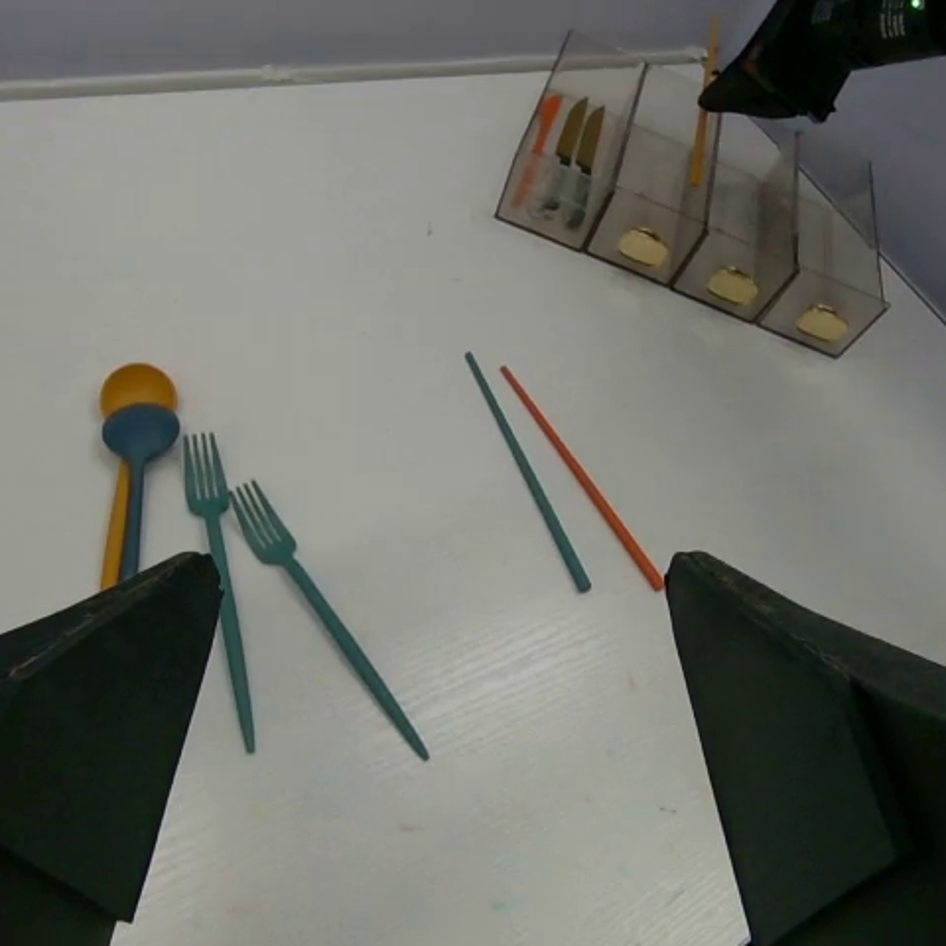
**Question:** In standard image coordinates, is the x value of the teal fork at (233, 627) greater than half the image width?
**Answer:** No

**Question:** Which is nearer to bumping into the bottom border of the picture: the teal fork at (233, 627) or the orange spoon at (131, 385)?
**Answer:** The teal fork

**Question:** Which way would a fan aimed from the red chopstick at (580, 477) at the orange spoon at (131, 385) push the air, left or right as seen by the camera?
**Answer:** Left

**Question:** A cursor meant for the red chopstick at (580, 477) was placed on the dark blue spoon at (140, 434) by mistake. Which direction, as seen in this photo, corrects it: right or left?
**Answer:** Right

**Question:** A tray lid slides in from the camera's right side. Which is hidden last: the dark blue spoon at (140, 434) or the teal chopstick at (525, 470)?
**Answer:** The dark blue spoon

